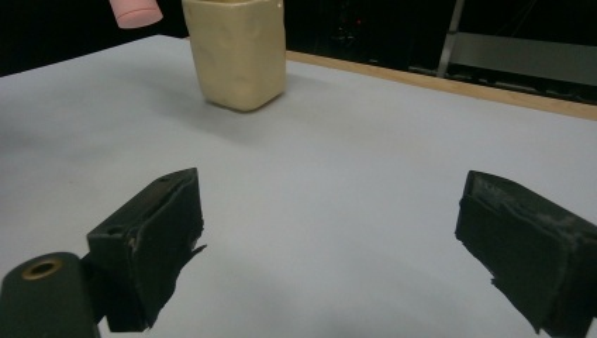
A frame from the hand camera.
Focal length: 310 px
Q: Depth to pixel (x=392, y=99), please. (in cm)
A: 36.0 cm
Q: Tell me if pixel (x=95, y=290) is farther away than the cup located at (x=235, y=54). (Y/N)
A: N
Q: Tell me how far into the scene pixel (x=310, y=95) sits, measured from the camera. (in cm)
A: 37.4 cm
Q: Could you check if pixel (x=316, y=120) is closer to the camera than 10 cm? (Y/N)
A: N
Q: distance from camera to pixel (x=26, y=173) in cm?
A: 26.3 cm
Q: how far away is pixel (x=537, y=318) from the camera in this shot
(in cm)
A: 6.5 cm
